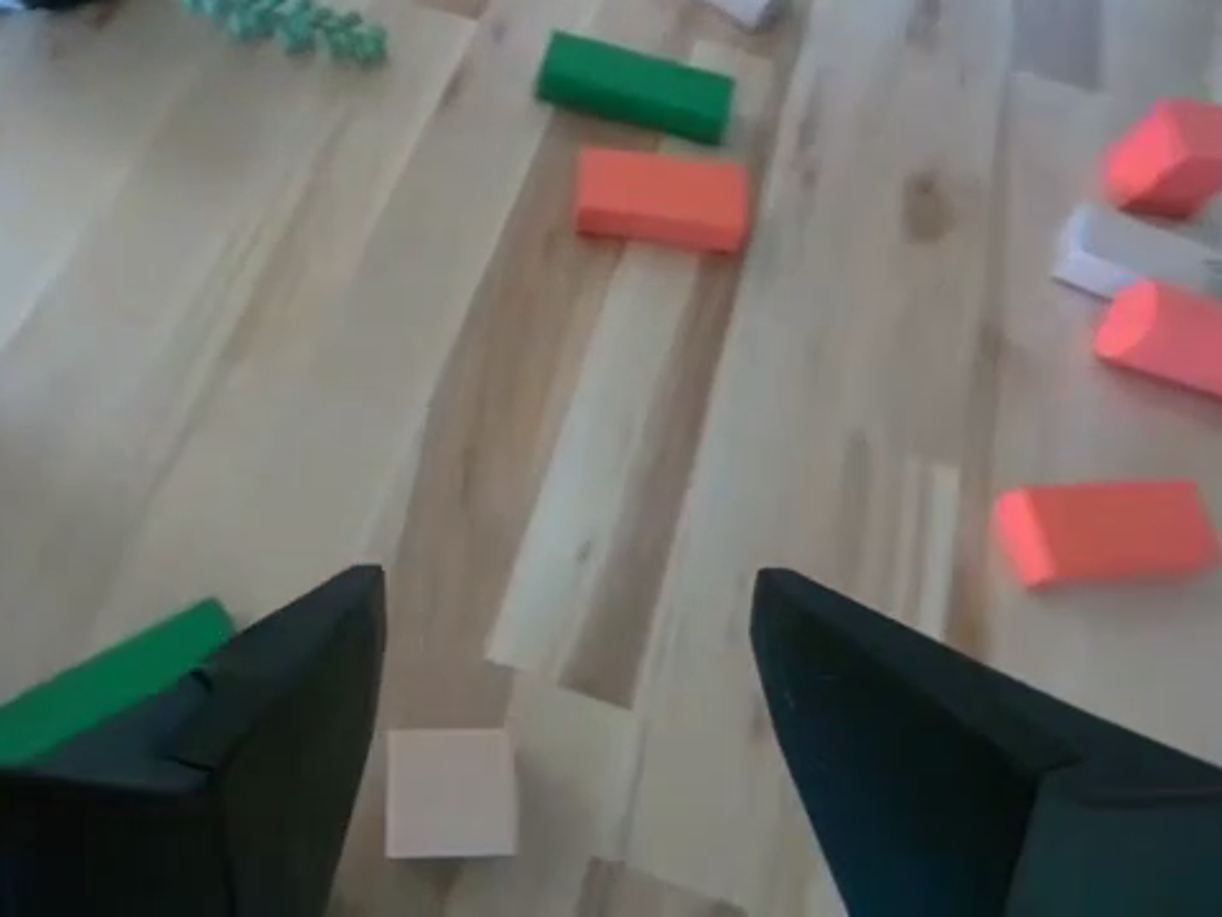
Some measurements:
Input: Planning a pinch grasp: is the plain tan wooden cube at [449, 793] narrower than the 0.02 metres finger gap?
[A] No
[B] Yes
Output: [A]
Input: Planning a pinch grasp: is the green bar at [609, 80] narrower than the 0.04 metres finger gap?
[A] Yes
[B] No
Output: [A]
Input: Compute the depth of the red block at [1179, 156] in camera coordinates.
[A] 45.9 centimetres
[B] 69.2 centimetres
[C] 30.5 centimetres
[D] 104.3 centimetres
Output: [C]
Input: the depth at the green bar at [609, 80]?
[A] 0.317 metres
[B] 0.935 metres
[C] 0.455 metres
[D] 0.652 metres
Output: [A]
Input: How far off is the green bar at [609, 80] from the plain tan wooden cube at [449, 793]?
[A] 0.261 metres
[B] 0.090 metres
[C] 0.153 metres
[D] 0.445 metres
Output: [A]
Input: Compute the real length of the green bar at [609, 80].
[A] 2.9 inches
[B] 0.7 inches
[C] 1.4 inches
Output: [A]
